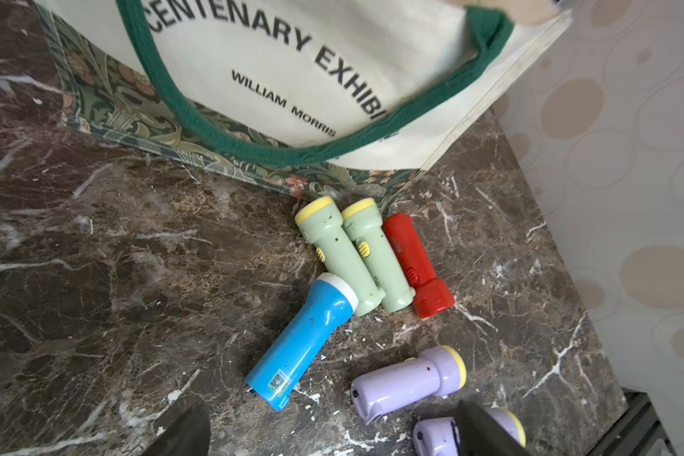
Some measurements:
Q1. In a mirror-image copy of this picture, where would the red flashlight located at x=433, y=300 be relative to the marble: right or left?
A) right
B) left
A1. B

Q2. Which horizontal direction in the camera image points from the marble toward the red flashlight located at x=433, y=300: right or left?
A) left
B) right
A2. B

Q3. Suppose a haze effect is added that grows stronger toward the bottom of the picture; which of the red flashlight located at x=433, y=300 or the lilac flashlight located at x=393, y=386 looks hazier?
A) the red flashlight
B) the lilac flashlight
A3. B

